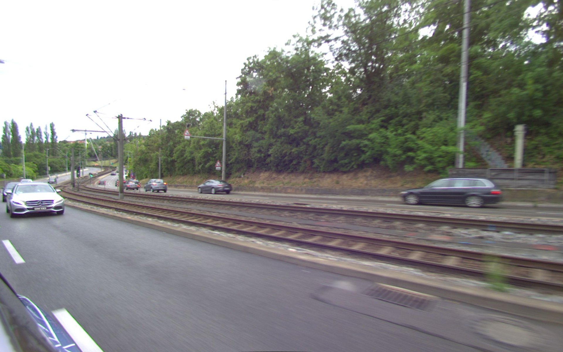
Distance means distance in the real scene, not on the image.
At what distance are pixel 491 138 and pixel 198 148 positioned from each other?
32.7m

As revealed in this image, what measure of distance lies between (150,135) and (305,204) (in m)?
63.7

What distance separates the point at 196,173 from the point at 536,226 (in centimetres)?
3935

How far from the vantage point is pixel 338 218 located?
32.9ft

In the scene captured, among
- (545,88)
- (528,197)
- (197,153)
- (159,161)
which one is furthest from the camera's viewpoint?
(159,161)

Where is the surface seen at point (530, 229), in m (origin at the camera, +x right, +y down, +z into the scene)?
(6.12, 1.28, 7.06)

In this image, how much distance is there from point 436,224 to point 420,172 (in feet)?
38.8

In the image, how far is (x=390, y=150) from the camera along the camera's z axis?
792 inches

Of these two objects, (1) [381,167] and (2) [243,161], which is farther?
(2) [243,161]

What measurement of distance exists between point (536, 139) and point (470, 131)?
3584 millimetres

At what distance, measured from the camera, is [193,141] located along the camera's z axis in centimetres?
4067

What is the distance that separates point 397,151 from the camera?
19.2 meters

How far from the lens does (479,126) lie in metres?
19.6

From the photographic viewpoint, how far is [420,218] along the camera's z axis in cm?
871

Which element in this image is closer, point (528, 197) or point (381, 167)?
point (528, 197)

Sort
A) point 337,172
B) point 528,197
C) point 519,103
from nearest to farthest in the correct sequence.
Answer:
1. point 528,197
2. point 519,103
3. point 337,172

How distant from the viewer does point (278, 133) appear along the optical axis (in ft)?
88.3

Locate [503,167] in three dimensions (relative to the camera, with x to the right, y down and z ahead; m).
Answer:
(11.80, -0.39, 15.27)

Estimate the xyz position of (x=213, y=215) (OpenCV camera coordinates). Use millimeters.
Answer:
(-2538, 1572, 11588)

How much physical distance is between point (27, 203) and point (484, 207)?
20.3 m

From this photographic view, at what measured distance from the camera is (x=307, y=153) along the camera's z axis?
2544cm

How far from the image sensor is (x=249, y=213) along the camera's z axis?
12.1 metres

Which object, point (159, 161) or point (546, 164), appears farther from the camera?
point (159, 161)
